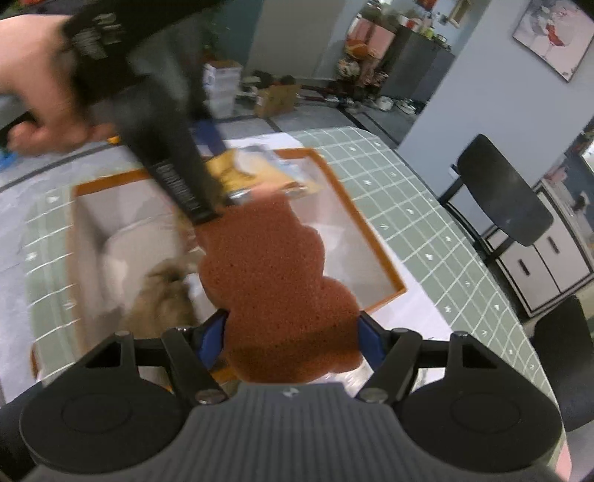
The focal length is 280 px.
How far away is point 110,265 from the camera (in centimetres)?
27.8

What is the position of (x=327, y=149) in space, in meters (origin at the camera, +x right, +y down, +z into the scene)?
(0.073, -0.211, 0.555)

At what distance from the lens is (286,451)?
4.0cm

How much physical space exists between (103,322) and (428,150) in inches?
83.75

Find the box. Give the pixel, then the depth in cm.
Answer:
[375, 256], 29.4 cm

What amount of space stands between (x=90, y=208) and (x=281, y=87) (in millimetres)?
1855

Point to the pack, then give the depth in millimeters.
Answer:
[260, 172], 221 millimeters

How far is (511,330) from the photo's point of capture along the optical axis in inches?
17.65

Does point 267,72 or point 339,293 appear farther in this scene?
point 267,72

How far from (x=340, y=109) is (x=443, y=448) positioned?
2.698m

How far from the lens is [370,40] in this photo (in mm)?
2130

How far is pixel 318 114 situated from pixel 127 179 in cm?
220.6

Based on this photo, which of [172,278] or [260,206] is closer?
[260,206]

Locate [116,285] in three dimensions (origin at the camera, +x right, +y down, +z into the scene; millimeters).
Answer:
(-201, 40, 270)

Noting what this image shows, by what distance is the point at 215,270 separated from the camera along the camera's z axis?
0.129 meters

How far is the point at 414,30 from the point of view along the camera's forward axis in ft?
6.474

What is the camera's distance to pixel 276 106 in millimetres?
1846

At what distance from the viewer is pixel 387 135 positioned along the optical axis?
7.574 ft

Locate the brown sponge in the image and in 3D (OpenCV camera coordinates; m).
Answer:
(275,282), at (-0.008, 0.015, 0.127)

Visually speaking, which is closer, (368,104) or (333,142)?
(333,142)
